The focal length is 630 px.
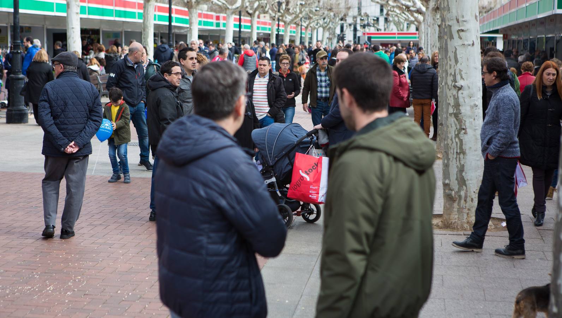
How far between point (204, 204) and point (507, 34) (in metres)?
37.8

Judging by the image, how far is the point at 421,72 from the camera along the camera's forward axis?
1276 cm

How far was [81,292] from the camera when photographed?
4895mm

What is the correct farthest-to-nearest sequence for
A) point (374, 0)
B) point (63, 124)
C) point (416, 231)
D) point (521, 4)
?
point (374, 0) > point (521, 4) > point (63, 124) > point (416, 231)

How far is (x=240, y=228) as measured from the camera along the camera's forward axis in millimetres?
2334

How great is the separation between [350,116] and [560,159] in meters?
0.82

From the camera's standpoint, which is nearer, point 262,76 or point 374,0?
point 262,76

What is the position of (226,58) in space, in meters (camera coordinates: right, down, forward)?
(-1.66, -3.08, 19.30)

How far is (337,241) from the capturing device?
2.20m

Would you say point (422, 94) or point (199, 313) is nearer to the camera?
point (199, 313)

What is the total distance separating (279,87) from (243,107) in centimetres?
735

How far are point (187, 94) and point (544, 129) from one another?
3.89 m

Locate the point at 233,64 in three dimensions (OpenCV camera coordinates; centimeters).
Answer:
(-19, -38, 251)

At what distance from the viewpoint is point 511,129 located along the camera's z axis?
17.7 feet

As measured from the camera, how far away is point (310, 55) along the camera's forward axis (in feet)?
121

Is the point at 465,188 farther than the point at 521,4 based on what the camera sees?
No

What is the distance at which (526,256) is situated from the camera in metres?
5.77

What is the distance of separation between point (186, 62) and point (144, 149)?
292 cm

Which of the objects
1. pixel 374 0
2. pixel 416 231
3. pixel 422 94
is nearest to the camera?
pixel 416 231

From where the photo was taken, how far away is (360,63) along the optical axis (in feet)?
7.54

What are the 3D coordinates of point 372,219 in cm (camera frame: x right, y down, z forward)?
(32, 21, 220)

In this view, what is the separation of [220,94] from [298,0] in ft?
205

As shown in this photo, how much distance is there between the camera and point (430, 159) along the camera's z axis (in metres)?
2.32
